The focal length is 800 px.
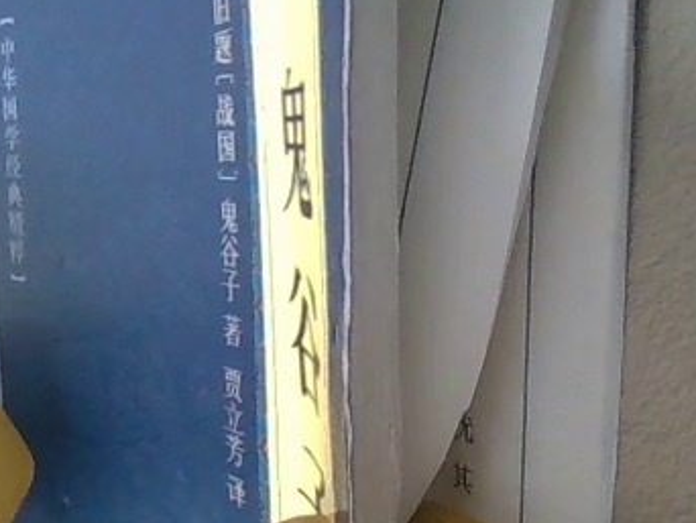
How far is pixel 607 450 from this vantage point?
0.303 feet

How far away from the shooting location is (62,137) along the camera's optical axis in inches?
5.37

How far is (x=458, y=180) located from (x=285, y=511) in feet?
0.16

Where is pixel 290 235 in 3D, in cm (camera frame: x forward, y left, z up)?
(9.5, 0.7, 0.3)

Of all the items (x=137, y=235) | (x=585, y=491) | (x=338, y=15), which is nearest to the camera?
(x=338, y=15)

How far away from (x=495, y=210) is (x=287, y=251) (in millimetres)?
25

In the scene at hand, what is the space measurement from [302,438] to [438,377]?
19 mm

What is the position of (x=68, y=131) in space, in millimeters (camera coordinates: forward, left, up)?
(135, 47, 22)

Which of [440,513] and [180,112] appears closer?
[440,513]

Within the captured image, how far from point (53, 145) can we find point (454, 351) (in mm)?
83

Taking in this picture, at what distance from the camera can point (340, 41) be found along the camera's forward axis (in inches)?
2.80

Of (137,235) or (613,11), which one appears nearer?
(613,11)

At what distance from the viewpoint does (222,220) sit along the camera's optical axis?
0.11m

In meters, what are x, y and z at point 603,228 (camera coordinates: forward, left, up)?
(0.090, -0.029, 0.004)

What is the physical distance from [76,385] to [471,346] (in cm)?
7.9

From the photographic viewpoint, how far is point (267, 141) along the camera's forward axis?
0.327ft

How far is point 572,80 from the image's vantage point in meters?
0.09

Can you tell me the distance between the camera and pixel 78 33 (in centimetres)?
13.1

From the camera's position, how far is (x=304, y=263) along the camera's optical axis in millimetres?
93

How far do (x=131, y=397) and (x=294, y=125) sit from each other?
0.203ft

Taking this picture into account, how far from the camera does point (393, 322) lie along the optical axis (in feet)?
0.24

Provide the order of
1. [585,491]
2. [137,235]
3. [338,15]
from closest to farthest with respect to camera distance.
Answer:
[338,15]
[585,491]
[137,235]
